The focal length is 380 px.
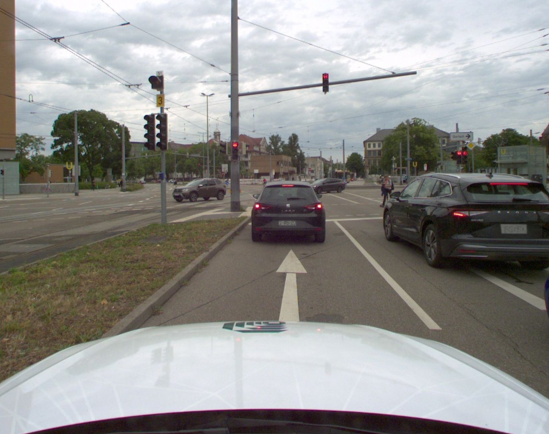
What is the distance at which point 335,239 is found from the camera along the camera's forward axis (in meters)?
9.62

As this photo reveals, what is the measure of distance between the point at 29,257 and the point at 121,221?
7015 millimetres

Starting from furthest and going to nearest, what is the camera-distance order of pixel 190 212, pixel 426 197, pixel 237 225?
pixel 190 212, pixel 237 225, pixel 426 197

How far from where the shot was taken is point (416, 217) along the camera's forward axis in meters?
7.56

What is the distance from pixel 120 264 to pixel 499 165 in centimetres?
4283

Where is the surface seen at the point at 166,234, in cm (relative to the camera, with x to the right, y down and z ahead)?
(-276, 43, 970)

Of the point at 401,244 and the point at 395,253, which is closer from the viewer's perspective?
the point at 395,253

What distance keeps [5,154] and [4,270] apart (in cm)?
7517

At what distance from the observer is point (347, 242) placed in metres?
9.15

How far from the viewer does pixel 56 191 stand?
52798 mm

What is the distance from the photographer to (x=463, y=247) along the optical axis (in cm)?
605

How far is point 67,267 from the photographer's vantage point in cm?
613

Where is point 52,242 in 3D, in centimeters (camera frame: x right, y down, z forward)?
(-572, 63, 962)

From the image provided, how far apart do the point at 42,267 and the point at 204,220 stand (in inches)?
279

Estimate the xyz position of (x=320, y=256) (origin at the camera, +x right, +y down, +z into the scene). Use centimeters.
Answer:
(83, 72, 747)

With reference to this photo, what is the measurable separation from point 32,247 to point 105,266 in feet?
12.4

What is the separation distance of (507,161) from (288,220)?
1526 inches

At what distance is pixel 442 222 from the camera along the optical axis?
643 centimetres

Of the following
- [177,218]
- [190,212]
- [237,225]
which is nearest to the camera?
[237,225]

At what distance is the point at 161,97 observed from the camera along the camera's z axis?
11428mm

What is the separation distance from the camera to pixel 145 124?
11.1 m

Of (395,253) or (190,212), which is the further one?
(190,212)

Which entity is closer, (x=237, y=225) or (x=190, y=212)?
(x=237, y=225)
